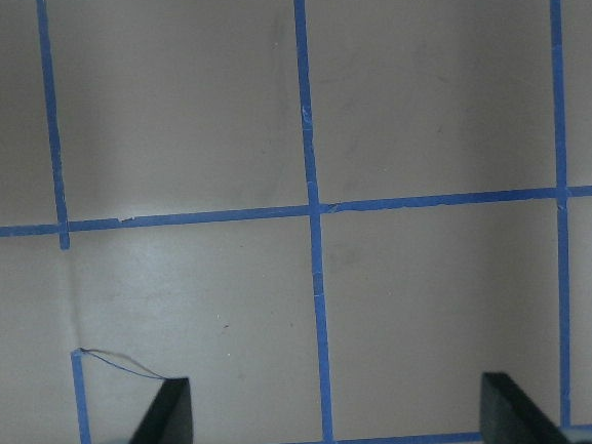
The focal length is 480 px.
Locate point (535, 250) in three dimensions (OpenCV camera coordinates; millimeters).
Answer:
(232, 28, 463)

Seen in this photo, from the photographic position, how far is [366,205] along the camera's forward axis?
0.461 metres

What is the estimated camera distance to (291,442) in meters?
0.486

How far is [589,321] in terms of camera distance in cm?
46.9

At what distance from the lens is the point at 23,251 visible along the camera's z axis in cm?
47.1

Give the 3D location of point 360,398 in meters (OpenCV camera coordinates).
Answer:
(0.065, 0.177, 0.480)

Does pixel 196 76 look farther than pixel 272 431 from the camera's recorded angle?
No

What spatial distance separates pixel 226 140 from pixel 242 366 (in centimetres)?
22.4

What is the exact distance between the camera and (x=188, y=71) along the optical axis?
17.78 inches

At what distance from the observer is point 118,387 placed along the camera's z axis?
48.3 cm

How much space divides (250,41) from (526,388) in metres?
0.434

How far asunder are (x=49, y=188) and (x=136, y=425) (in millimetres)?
253

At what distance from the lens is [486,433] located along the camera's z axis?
141 mm

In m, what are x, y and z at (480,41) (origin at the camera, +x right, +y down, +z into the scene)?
(0.173, -0.169, 0.444)

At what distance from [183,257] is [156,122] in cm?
13.3

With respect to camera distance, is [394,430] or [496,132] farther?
[394,430]

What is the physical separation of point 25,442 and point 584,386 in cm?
56.9

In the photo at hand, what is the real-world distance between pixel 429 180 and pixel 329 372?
0.699ft

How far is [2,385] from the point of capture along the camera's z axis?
0.485m

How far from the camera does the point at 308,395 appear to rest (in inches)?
18.93
